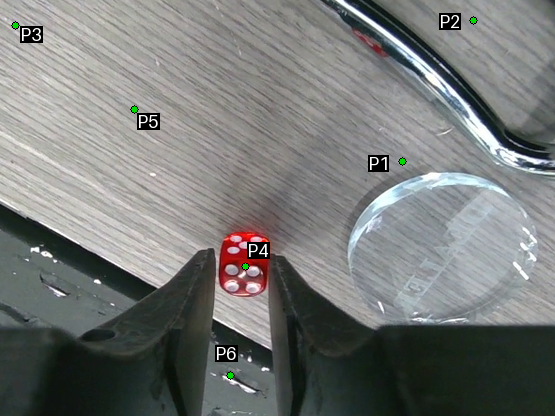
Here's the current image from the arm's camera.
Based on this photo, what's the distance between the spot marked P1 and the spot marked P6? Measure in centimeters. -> 12.9
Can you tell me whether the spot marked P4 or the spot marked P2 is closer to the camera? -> spot marked P2
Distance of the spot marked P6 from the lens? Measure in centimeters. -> 19.4
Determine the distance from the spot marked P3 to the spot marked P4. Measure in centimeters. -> 10.8
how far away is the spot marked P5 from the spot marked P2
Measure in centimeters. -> 10.7
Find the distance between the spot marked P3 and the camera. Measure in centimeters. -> 12.2
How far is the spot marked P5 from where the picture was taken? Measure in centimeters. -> 13.4
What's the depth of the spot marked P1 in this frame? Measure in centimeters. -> 14.1
